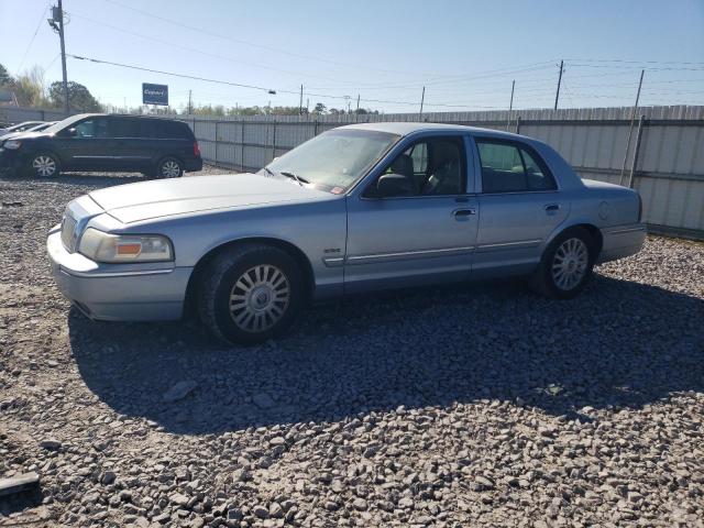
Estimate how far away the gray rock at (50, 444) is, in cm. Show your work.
Edge pixels: (39, 445), (62, 445)
Physical span ≈ 11.2 cm
Apparent span = 62 − 39 = 23 px
Focal length ≈ 570 px
Depth = focal length × physical span ÷ apparent span = 570 × 11.2 ÷ 23 = 277.6 cm
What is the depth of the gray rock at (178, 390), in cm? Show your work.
Edge pixels: (164, 401), (195, 381)
Physical span ≈ 22.4 cm
Apparent span = √((195 − 164)² + (401 − 381)²) = 37 px
Depth = focal length × physical span ÷ apparent span = 570 × 22.4 ÷ 37 = 345.1 cm
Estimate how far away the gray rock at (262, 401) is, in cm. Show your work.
Edge pixels: (252, 401), (274, 401)
Physical span ≈ 12.9 cm
Apparent span = 274 − 252 = 22 px
Depth = focal length × physical span ÷ apparent span = 570 × 12.9 ÷ 22 = 334.2 cm
